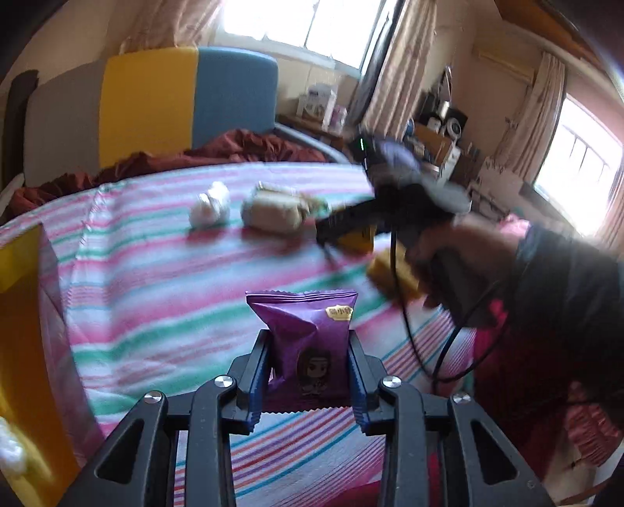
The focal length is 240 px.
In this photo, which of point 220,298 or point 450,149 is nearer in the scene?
point 220,298

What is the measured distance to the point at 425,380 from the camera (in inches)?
7.20

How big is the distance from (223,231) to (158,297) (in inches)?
4.78

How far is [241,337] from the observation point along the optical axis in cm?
17.8

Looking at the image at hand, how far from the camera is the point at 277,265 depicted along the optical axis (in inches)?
9.92

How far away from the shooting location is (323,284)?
0.813 feet

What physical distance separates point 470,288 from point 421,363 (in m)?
0.09

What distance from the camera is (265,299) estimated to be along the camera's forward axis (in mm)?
116

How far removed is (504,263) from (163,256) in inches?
12.26

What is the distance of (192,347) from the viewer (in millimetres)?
157

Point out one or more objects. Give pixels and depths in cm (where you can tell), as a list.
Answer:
- purple snack packet (304, 323): 10.2 cm
- yellow box wall (20, 331)
- striped tablecloth (155, 304): 17.5 cm

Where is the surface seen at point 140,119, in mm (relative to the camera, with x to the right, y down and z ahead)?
(-591, -542, 565)

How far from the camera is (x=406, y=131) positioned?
5.243 feet

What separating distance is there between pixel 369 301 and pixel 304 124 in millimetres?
1081

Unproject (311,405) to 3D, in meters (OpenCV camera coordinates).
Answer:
(0.002, 0.062, 0.099)

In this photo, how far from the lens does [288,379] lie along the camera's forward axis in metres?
0.10

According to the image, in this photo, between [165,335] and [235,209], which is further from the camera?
[235,209]

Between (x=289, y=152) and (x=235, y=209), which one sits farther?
(x=289, y=152)
